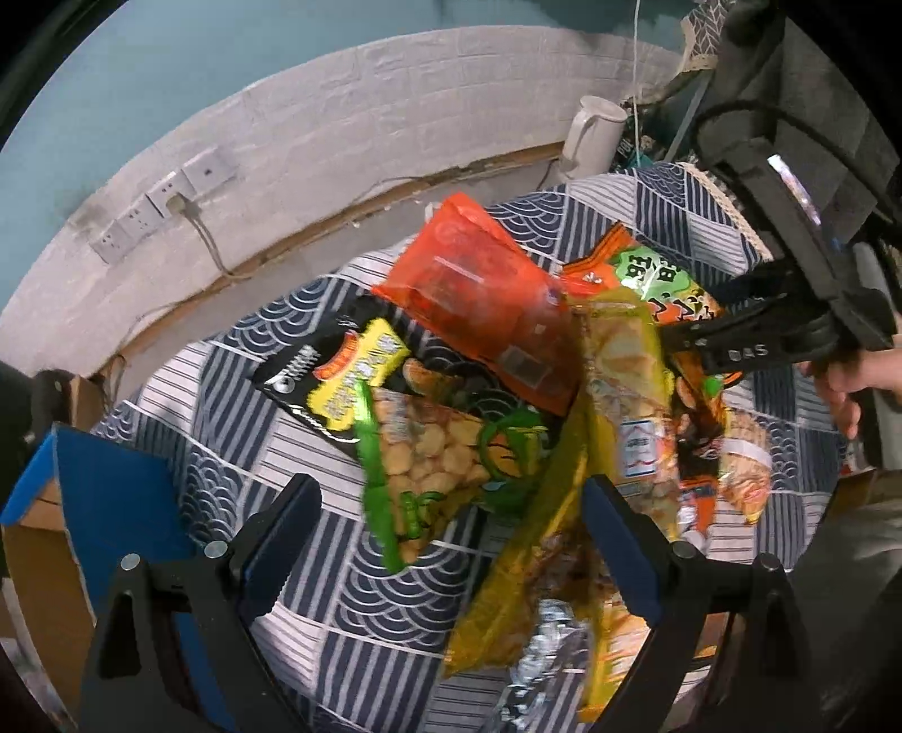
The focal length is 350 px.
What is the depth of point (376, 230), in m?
0.732
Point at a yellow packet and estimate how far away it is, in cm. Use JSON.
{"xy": [493, 632], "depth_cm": 13.8}
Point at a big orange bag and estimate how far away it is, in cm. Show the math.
Location: (465, 278)
Opposite edges: (466, 356), (533, 263)
Size in pixels = √((533 - 466)² + (356 - 263)²) = 115 px
Actual size ≈ 7.5 cm
Distance from the camera = focal length × actual size / size in pixels = 350 × 7.5 / 115 = 22.8 cm
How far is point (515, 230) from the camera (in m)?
0.251
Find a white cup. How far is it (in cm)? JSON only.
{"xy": [596, 128], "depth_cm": 58.4}
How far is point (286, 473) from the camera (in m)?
0.192
